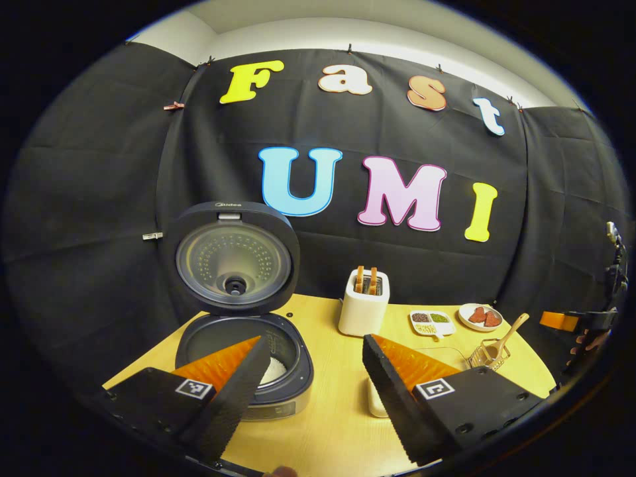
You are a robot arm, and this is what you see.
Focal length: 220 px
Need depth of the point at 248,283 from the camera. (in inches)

15.1

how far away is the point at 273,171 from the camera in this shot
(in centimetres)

80.5

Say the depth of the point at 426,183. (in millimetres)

740

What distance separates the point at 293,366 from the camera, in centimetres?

26.6

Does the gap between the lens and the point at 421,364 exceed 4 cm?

Yes

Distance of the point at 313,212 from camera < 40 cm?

No

